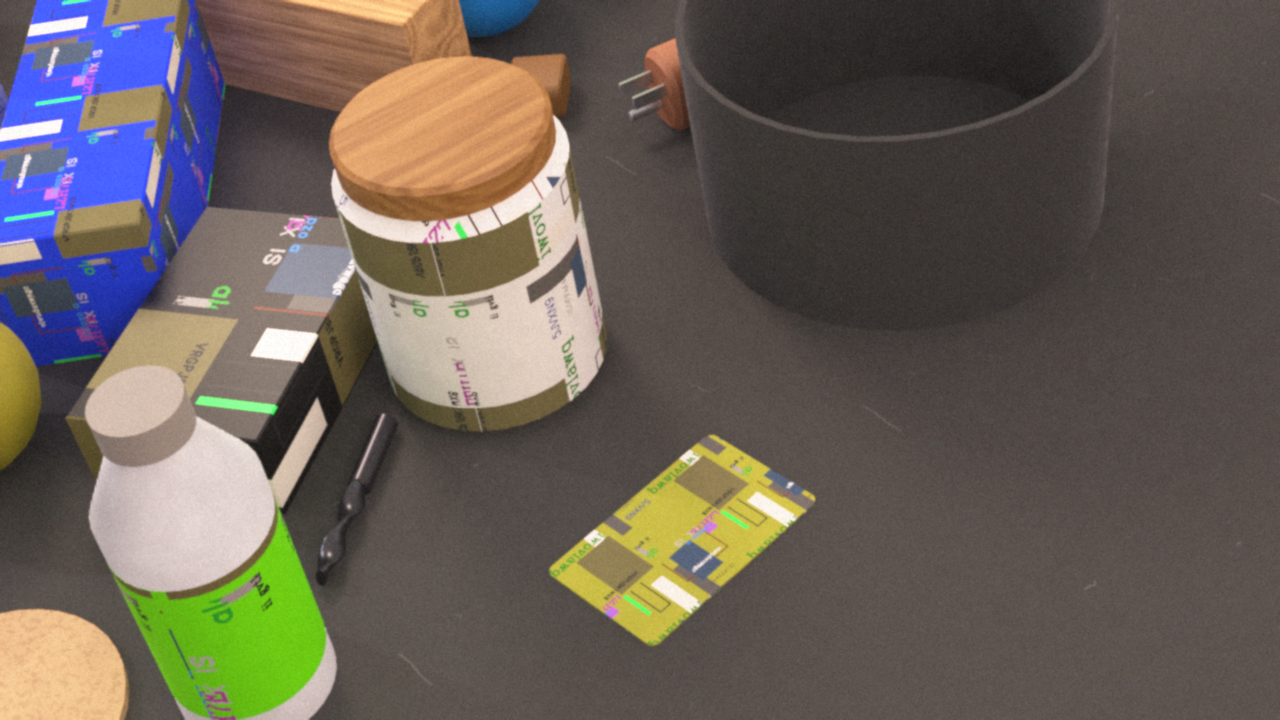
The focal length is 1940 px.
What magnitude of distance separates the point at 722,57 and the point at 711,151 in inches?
3.15

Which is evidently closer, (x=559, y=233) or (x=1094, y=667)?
(x=1094, y=667)

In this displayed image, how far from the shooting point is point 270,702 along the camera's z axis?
0.643 metres

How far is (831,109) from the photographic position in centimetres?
85.8

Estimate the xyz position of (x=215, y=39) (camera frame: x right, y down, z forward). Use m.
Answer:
(-0.202, -0.152, 0.922)

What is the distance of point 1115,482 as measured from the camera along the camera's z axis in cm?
68.7

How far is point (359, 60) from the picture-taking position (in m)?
0.880

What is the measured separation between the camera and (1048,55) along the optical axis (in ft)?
2.687

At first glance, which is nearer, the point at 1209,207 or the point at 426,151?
the point at 426,151

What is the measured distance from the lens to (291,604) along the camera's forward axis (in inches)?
24.86

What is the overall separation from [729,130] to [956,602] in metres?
0.196

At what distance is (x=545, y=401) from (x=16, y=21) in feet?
1.453

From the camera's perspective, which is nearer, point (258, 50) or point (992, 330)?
point (992, 330)

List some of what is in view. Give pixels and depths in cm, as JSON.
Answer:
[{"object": "card", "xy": [681, 539], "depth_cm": 69.4}, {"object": "box", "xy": [253, 336], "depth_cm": 74.3}]

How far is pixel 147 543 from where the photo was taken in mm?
587

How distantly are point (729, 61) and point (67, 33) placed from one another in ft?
0.981

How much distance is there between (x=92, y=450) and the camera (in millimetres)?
735

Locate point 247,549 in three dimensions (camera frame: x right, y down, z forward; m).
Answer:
(-0.122, 0.059, 0.602)
